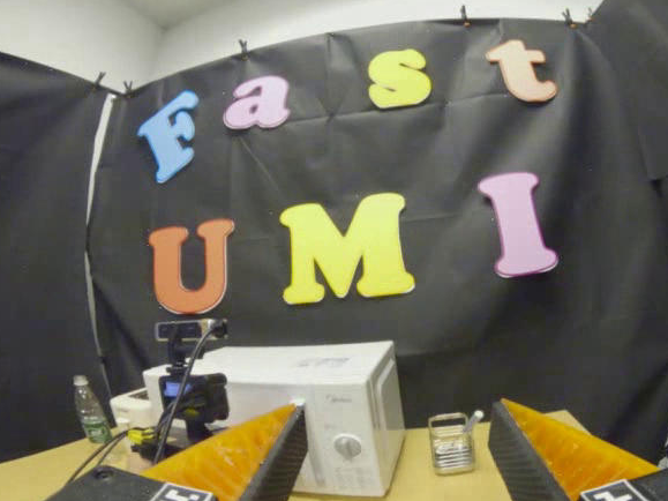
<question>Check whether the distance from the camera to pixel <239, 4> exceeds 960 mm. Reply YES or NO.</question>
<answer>YES</answer>
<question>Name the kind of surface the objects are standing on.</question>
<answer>A light tan tabletop</answer>
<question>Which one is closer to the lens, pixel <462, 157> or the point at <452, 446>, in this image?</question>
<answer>The point at <452, 446></answer>
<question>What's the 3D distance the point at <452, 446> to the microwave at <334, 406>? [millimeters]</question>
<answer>About 244 mm</answer>
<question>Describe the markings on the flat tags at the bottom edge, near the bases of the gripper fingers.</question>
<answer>They have black-and-white blocky patterns, like square fiducial markers.</answer>
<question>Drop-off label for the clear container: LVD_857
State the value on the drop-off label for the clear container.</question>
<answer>The drop-off label for the clear container is LVD_857.</answer>
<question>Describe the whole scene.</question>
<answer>A white microwave sits on a tan table, with a camera-like device on a stand, a bottle and a small clear container nearby. Behind them, black sheeting carries colorful letters spelling "Fast UMI". Two orange-and-black gripper fingers reach in from the bottom of the view.</answer>
